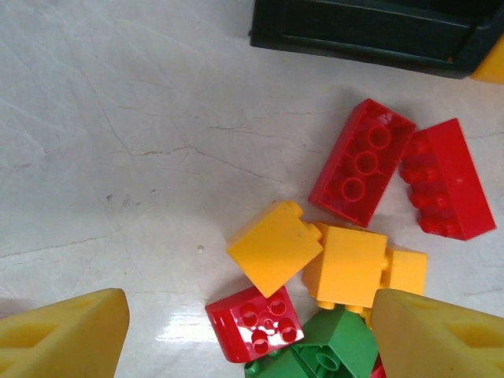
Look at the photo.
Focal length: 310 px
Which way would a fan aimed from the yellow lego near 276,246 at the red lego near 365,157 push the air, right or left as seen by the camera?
Right
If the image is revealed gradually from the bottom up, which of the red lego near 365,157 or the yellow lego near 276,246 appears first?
The yellow lego
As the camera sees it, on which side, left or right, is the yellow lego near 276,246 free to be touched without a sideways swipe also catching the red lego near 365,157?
Left
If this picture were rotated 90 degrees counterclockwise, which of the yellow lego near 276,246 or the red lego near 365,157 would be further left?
The red lego
